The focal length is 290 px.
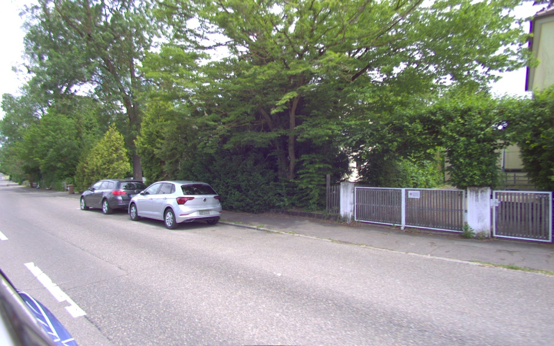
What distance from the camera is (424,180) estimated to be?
571 inches

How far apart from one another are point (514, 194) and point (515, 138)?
1.27m

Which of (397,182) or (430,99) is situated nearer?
(430,99)

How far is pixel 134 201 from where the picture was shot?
10109 millimetres

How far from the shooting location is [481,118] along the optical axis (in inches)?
262

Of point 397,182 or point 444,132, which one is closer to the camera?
point 444,132

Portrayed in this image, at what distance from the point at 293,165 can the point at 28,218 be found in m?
10.2

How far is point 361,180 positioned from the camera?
1156 cm

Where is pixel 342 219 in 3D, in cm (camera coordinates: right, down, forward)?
(225, 149, 931)

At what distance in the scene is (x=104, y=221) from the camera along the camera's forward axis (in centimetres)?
999

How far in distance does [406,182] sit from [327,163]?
4916 mm

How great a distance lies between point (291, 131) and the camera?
10791mm

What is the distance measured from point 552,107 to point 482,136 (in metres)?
1.26

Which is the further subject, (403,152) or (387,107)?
(387,107)

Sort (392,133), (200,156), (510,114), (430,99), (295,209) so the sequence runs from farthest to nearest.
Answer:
(200,156)
(295,209)
(392,133)
(430,99)
(510,114)

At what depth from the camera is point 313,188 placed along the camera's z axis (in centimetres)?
1014

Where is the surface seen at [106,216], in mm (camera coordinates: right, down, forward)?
(-6546, 1710, 11330)

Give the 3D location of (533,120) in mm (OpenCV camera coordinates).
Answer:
(5811, -1120, 6412)

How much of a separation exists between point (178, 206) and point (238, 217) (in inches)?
111

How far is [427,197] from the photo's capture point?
7746 mm

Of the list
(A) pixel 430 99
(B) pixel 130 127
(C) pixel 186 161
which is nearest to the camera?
(A) pixel 430 99

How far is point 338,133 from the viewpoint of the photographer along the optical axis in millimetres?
9085

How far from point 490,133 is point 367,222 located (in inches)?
159
